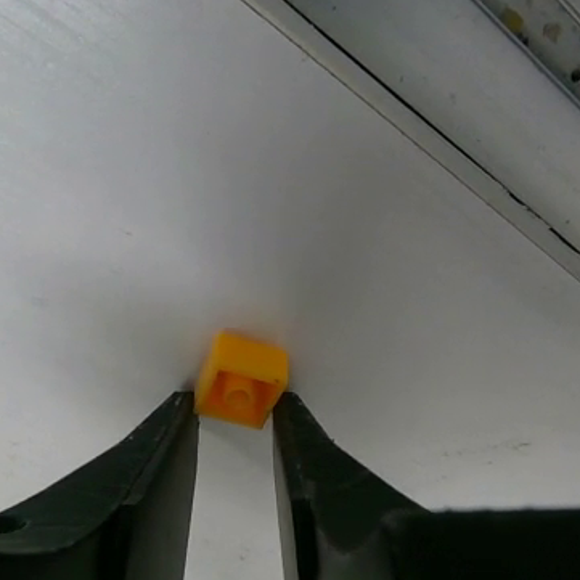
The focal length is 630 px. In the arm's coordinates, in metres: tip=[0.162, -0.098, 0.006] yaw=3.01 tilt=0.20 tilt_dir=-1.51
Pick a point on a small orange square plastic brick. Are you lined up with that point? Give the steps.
Small orange square plastic brick: pixel (241, 378)
Where the gripper would land: (230, 405)
Gap right in the image ≈ 0.003 m
Gap up in the image ≈ 0.015 m
Image right, in the arm's axes = (cos(yaw), sin(yaw)) = (cos(3.01), sin(3.01)) = (-0.991, 0.131)
Image up, in the arm's axes = (-sin(yaw), cos(yaw)) = (-0.131, -0.991)
Move = gap right × image right + gap up × image up = 0.003 × (-0.991, 0.131) + 0.015 × (-0.131, -0.991) = (-0.005, -0.014) m
Target = tip + move = (0.162, -0.098) + (-0.005, -0.014) = (0.157, -0.112) m
Distance to move = √((-0.005)² + (-0.014)²) = 0.015 m
Lined up (within 0.02 m)? 0.015 < 0.02, so yes
